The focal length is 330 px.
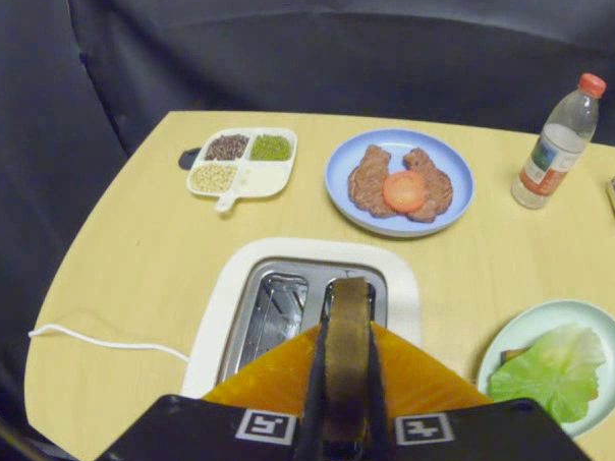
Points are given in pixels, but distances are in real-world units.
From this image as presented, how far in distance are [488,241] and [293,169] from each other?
30.0 centimetres

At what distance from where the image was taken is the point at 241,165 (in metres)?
0.46

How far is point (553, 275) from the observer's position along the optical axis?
33.0 cm

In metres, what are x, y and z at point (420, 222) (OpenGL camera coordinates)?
(0.141, 0.010, -0.397)

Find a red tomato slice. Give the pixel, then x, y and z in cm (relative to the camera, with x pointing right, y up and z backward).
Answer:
(404,191), at (12.4, 5.6, -40.6)

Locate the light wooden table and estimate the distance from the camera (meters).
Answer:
(132, 263), 0.393 meters

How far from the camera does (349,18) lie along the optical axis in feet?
1.58

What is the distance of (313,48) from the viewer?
1.786ft

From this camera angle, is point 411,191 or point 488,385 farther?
point 411,191

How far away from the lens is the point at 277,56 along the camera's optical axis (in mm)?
564

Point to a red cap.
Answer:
[592,87]

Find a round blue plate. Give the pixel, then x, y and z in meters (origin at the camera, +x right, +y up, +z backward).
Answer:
[348,165], at (0.058, 0.107, -0.461)

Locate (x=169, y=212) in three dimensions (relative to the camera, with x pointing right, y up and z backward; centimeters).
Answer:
(-20.0, 2.4, -44.3)

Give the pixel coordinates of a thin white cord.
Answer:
(102, 340)

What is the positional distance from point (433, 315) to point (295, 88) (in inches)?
22.14

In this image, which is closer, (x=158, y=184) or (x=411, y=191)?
(x=411, y=191)

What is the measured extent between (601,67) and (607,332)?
657 mm

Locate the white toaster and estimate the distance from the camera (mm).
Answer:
[225,314], 167 mm

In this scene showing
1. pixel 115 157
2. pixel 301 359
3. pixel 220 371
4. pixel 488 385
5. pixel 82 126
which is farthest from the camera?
pixel 115 157

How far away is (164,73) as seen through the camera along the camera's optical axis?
0.61 m

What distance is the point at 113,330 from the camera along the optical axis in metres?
0.34

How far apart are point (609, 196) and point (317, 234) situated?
0.51 meters

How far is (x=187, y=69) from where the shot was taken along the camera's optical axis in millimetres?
598
